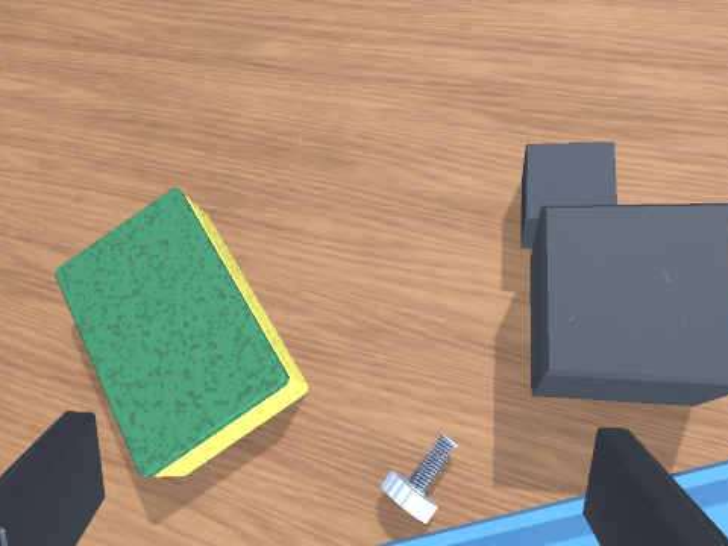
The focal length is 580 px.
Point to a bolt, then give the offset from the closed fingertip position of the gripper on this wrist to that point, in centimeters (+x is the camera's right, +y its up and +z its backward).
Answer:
(419, 481), offset (2.3, -3.0, -7.5)

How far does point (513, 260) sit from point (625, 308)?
0.07 metres

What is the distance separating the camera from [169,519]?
22.0cm

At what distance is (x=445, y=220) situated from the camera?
23.7cm

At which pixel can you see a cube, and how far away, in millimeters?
(639, 304), 163 millimeters

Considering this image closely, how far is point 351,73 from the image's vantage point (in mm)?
270

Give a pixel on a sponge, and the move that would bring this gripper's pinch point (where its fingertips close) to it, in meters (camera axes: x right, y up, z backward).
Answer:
[176,337], offset (-0.065, 0.016, -0.090)

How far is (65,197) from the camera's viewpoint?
280mm

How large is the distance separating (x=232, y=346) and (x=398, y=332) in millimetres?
64

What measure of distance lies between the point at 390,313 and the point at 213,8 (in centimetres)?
19.2

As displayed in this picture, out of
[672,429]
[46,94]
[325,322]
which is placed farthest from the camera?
[46,94]

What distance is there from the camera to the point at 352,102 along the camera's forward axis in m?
0.26

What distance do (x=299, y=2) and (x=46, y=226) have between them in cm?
16.7

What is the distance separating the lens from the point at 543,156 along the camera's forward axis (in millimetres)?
206

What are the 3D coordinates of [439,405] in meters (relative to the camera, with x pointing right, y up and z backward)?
(0.028, -0.049, -0.215)

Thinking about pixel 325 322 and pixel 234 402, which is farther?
pixel 325 322

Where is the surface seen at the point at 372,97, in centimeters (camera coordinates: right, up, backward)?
(0.4, 7.9, -26.3)

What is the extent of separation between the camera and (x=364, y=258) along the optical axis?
0.24 metres

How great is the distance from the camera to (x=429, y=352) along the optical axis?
22.1cm

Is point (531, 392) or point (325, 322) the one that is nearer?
point (531, 392)
